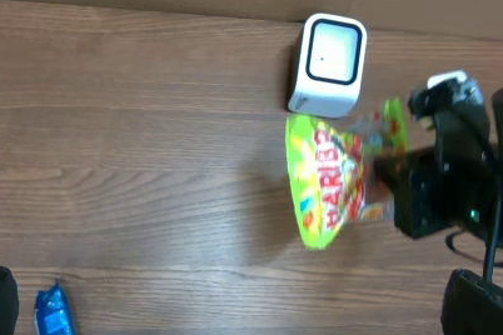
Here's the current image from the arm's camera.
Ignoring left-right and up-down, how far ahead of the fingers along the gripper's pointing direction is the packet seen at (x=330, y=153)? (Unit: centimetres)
The approach-axis offset between the TCP and the packet seen at (x=330, y=153) is 30.8 cm.

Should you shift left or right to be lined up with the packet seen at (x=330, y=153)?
The packet seen at (x=330, y=153) is positioned to the gripper's right.

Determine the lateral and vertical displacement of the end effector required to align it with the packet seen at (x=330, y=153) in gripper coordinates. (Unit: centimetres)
In the gripper frame, pointing the fingers straight at the packet seen at (x=330, y=153) calls for a shift of 10.8 cm right and 12.0 cm down.

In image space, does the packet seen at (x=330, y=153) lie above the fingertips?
Yes.

